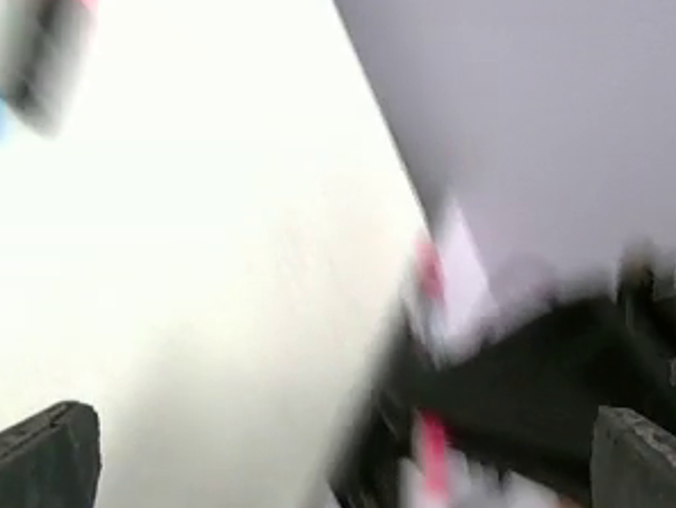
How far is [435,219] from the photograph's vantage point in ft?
3.01

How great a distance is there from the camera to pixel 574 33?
30.74 inches

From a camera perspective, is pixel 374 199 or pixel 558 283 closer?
pixel 374 199

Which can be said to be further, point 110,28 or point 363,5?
point 363,5

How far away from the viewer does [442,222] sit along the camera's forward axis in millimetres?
911

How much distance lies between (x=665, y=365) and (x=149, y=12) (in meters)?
0.38

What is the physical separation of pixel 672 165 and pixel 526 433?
59.5cm

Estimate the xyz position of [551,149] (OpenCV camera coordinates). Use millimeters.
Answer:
(203, -98, 849)

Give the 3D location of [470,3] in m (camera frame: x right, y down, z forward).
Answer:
(0.116, -0.217, 0.795)

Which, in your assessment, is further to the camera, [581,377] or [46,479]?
[581,377]

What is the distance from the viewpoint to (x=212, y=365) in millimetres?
535

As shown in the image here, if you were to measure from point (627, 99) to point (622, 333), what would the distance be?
54.8 cm

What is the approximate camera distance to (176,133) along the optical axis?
1.797 feet

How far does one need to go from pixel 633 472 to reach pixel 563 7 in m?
0.71

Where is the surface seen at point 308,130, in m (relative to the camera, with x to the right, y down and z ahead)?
(-0.022, -0.092, 0.688)

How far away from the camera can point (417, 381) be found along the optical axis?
318mm

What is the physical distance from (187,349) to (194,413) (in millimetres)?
37

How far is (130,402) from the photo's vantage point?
1.544 ft

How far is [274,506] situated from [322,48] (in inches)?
14.44

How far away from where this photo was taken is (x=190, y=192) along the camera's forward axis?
548mm

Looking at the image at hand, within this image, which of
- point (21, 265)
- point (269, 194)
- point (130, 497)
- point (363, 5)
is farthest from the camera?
point (363, 5)

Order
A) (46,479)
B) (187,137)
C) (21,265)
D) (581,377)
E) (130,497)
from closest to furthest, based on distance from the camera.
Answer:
(46,479)
(581,377)
(21,265)
(130,497)
(187,137)

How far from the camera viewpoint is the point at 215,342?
21.29 inches
